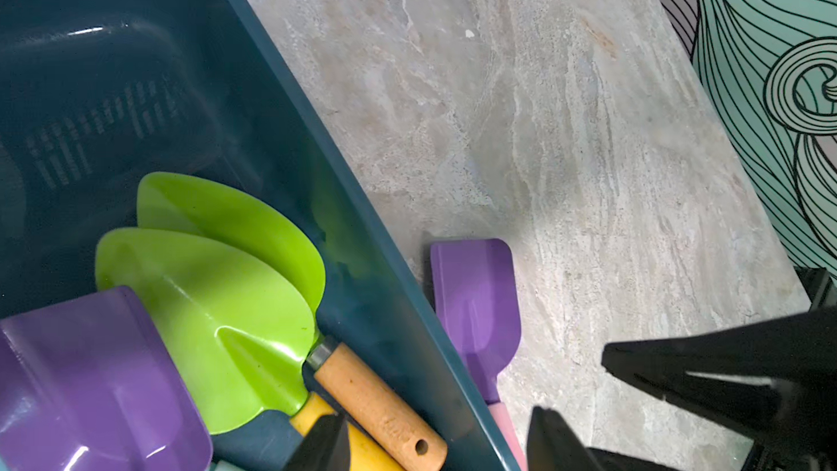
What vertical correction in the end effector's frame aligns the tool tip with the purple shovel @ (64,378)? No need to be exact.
0.03 meters down.
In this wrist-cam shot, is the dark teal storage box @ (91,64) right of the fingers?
No.
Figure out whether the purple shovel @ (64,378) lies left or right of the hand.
Left.
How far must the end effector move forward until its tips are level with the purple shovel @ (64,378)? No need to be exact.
0.04 meters.
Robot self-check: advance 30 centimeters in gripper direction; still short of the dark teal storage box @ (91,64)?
No.
